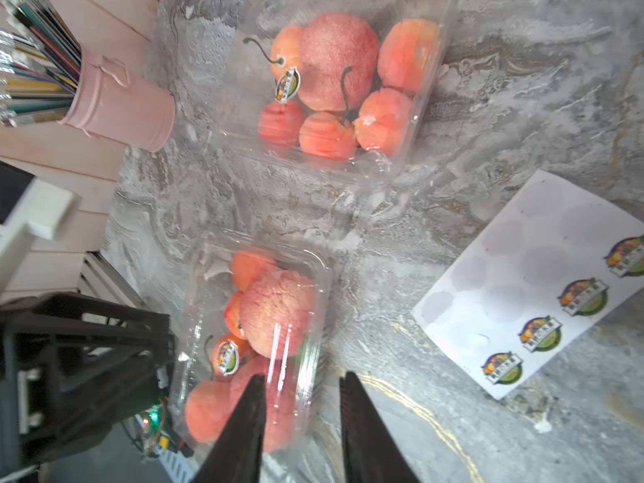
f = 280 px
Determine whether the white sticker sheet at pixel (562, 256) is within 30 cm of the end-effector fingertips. Yes
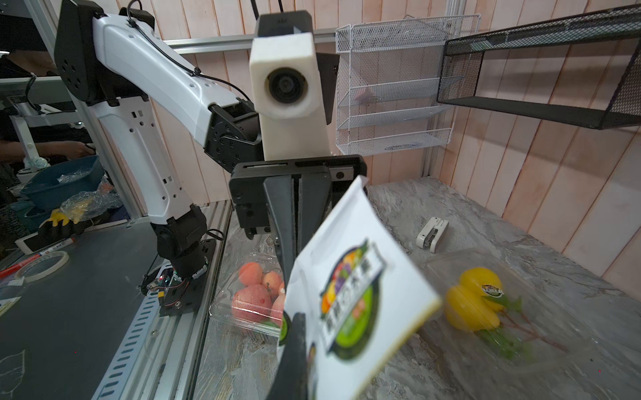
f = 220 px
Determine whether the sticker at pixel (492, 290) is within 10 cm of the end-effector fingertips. No
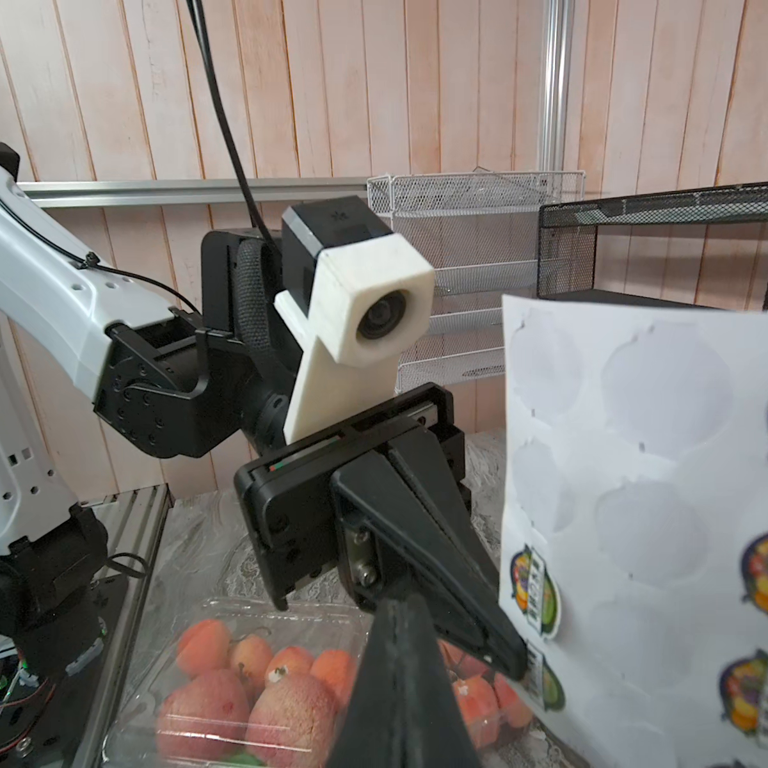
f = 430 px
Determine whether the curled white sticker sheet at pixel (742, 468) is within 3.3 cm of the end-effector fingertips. No
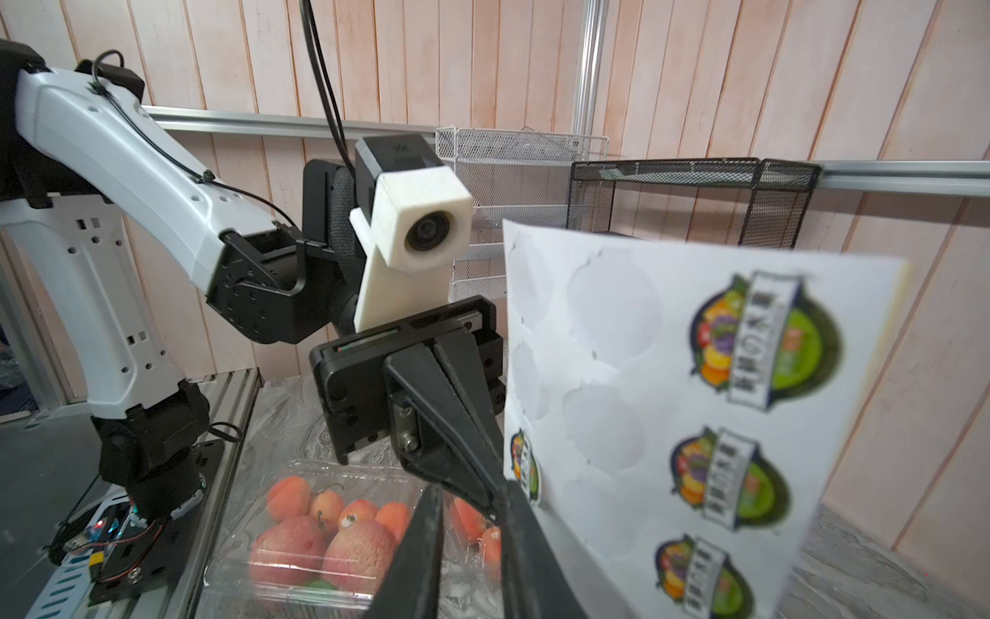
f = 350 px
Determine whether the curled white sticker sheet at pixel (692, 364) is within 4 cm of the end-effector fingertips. No
